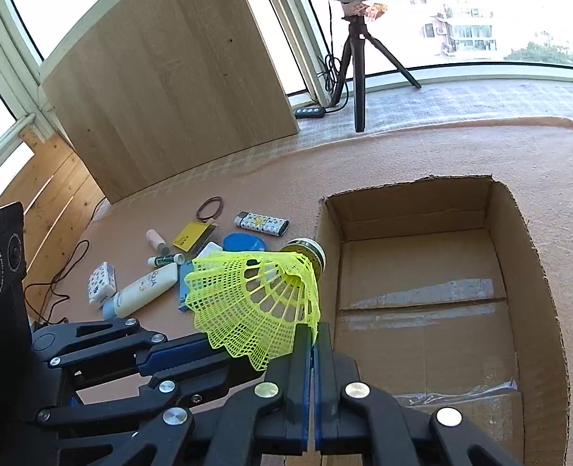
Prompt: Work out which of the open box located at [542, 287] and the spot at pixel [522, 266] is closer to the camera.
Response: The open box located at [542, 287].

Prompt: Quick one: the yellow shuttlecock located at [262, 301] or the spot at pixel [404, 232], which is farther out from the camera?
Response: The spot at pixel [404, 232].

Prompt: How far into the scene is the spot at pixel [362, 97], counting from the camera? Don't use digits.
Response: Forty-two centimetres.

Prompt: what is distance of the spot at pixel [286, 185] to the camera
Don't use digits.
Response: Forty-one centimetres.

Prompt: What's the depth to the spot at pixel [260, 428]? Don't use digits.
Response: Six centimetres.

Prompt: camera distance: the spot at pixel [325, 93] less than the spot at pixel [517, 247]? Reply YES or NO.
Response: NO.

